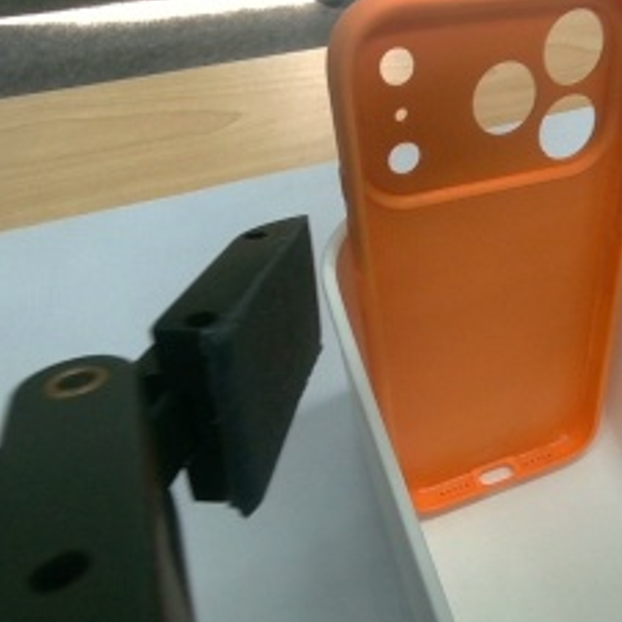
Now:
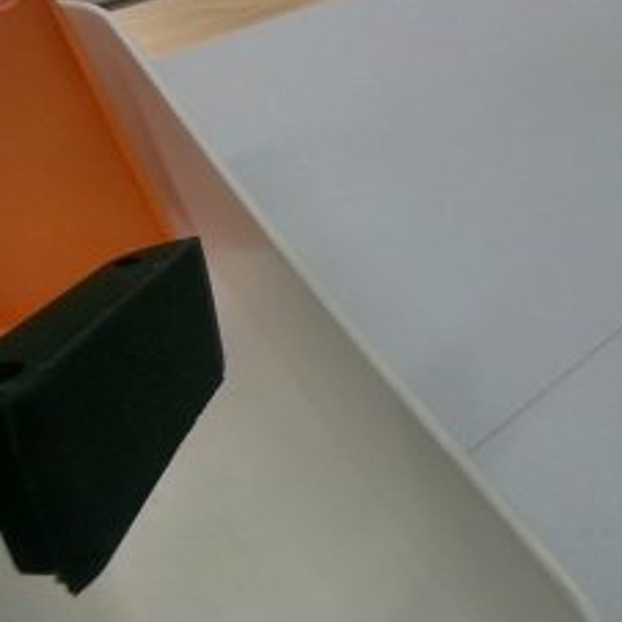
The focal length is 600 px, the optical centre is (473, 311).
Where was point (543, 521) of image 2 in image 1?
out of view
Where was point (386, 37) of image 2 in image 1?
out of view
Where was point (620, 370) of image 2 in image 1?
out of view
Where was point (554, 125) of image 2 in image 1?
out of view
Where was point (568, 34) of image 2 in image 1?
out of view
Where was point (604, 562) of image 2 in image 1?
out of view
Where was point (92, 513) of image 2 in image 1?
on the gripper
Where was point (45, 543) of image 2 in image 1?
on the gripper
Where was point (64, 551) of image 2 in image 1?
on the gripper
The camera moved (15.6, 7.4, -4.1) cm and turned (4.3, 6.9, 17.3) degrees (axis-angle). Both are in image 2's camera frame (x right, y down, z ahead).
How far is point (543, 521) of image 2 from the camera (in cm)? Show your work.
Match in image 1: out of view, so can't triangulate
Depth by eye ≈ 21.4 cm
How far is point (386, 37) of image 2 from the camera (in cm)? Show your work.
Match in image 1: out of view, so can't triangulate
Depth by eye ≈ 38.1 cm
